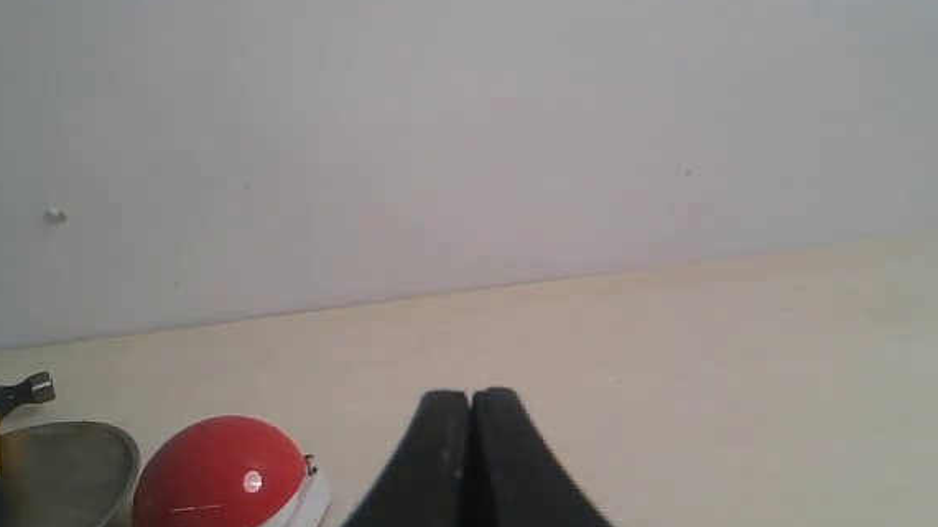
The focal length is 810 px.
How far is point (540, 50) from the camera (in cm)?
62.5
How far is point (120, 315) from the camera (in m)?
0.754
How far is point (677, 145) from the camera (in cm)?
64.7
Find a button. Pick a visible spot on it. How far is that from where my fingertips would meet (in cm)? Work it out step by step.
Where the fingertips would meet: pixel (472, 452), depth ≈ 12.0 cm
Button: pixel (214, 483), depth ≈ 40.9 cm
Ahead = object depth - fingertip depth = 40.9 - 12.0 = 28.9 cm
Right of the fingertips ≈ -12.5 cm
Down from the fingertips ≈ 9.6 cm
Total distance = sqrt(ahead^2 + right^2 + down^2) = sqrt(28.9^2 + (-12.5)^2 + 9.6^2) = 32.9 cm
